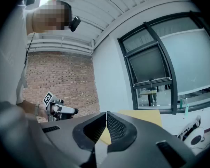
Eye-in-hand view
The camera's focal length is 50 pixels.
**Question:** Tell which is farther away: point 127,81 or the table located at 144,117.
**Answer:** Point 127,81

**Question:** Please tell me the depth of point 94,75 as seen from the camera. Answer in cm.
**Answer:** 188.0 centimetres

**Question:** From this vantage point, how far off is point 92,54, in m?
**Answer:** 1.941 metres

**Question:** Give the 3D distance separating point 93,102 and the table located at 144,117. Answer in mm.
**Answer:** 1514 millimetres

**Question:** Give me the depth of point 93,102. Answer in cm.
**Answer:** 169.0 centimetres

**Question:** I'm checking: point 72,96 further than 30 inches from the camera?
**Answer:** Yes

